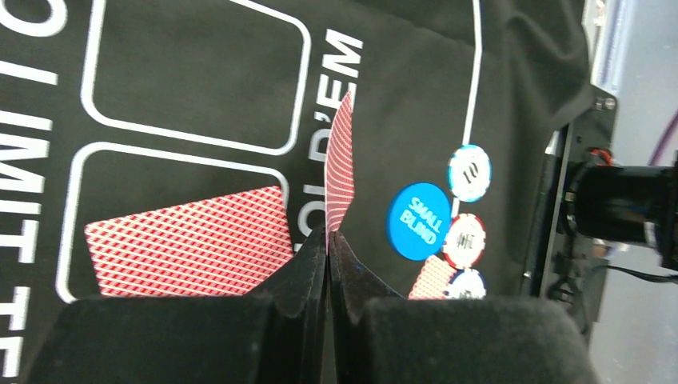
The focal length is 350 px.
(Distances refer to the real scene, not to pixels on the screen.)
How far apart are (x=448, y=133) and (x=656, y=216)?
0.522 feet

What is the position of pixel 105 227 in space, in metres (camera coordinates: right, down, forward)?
(-0.098, 0.014, 0.147)

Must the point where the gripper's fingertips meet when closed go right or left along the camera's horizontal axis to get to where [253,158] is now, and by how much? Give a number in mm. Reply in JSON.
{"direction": "left", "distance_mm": 37}

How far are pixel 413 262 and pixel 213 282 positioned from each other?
12.6 centimetres

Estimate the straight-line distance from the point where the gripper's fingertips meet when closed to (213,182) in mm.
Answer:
62

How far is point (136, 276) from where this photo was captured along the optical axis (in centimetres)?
15.5

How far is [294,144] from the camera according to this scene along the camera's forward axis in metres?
0.184

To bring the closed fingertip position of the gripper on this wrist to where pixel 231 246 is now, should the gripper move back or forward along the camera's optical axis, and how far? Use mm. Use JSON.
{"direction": "forward", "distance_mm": 24}

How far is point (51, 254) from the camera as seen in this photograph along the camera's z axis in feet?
0.458

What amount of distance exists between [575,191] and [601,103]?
0.302 feet

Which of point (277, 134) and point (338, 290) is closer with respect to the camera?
point (338, 290)

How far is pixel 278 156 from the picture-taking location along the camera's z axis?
0.180m

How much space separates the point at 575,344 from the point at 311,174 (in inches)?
6.46

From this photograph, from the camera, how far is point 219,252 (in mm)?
171

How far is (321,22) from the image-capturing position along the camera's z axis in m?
0.184

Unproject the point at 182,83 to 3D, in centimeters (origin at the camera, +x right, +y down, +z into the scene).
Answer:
(-6.8, -5.1, 15.6)

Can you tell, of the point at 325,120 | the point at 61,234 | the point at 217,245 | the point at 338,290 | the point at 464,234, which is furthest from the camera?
the point at 464,234

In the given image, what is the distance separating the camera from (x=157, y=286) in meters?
0.159

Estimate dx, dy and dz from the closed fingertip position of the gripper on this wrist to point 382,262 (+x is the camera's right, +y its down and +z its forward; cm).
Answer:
(3.4, 2.4, 6.7)

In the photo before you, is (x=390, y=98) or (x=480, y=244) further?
(x=480, y=244)

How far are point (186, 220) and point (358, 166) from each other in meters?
0.097

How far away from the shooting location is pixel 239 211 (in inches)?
6.83

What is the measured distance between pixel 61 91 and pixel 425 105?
0.189 metres

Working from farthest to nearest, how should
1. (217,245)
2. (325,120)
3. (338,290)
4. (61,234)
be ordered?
(325,120) → (217,245) → (61,234) → (338,290)

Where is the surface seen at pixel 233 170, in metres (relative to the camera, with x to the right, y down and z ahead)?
(-0.049, -0.012, 0.170)

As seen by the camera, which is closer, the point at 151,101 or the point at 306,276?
the point at 306,276

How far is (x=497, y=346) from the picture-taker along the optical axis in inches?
1.21
